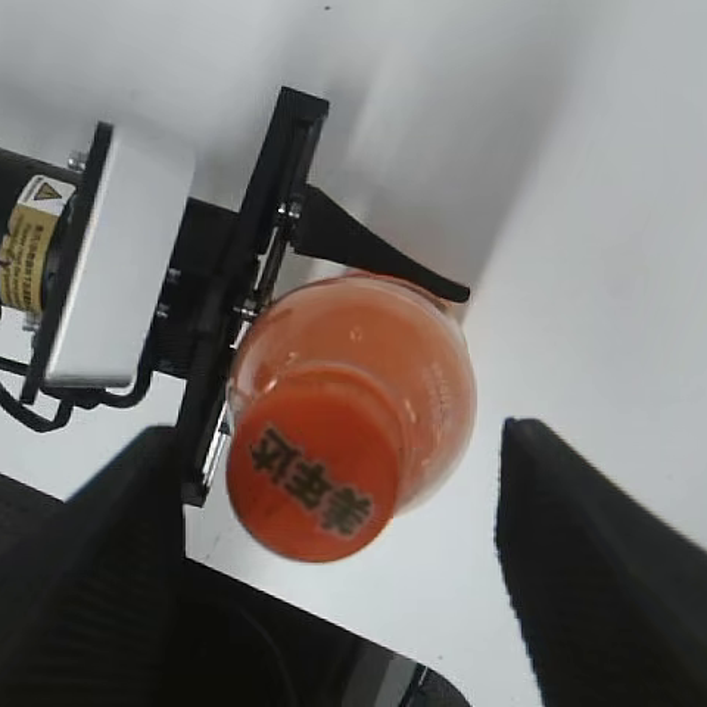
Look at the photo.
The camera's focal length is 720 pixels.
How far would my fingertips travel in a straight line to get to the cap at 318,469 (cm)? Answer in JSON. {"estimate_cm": 0.6}
